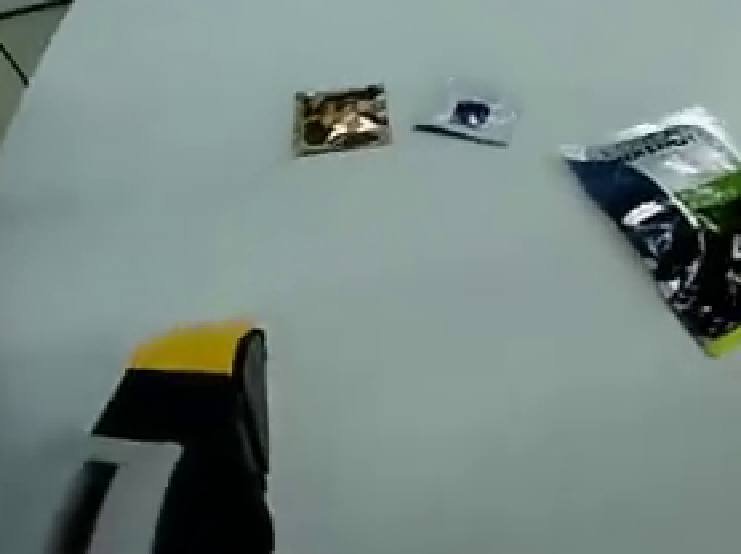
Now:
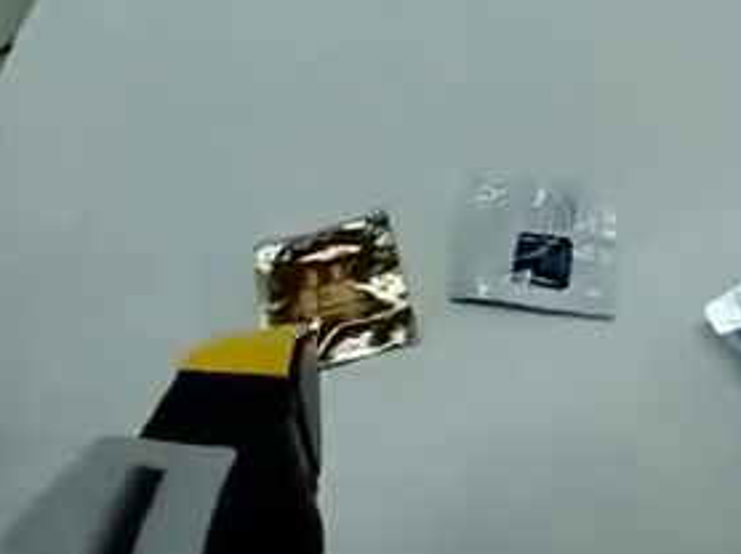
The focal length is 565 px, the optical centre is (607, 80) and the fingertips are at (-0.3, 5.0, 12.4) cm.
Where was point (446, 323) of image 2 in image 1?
[408, 137]
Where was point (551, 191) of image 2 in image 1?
[487, 85]
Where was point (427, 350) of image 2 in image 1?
[394, 148]
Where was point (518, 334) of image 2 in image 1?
[448, 147]
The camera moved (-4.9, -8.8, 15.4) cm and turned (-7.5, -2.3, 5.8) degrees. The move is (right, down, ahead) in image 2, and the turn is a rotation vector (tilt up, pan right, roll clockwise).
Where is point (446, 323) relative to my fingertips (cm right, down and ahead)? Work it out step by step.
Match in image 1: (408, 137)
Lens distortion: too large to triangulate
Depth by eye ≈ 19.1 cm
Right of the camera ≈ -6.0 cm
Down from the camera ≈ 9.1 cm
Offset = (right, down, depth) − fingertips = (-6.0, 9.1, 19.1) − (-0.3, 5.0, 12.4) = (-5.7, 4.1, 6.7) cm
Would closing now pinch that exact spot? no
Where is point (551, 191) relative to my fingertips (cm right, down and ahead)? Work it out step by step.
Match in image 1: (487, 85)
Lens distortion: small
Without the rotation = (487, 85) rotated by (7.5, 2.3, -5.8) degrees = (507, 22)
Disparity in y = 22 − 191 = -169 px
Pixels from centre = 22 − 80 = -58 px
Depth = (focal length × move down − pixels from centre × move ahead) ÷ disparity = (565 × (-8.8) − (-58) × 15.4) ÷ (-169) = (-4972 − (-893.2)) ÷ (-169) = -4078.8 ÷ (-169) = 24.1 cm
Right of the camera = (x − centre x) × depth ÷ focal length = (551 − 607) × 24.1 ÷ 565 = -2.4 cm
Down from the camera = (y − centre y) × depth ÷ focal length = (191 − 80) × 24.1 ÷ 565 = 4.7 cm
Offset = (right, down, depth) − fingertips = (-2.4, 4.7, 24.1) − (-0.3, 5.0, 12.4) = (-2.1, -0.3, 11.7) cm
Would closing now pinch that exact spot? no
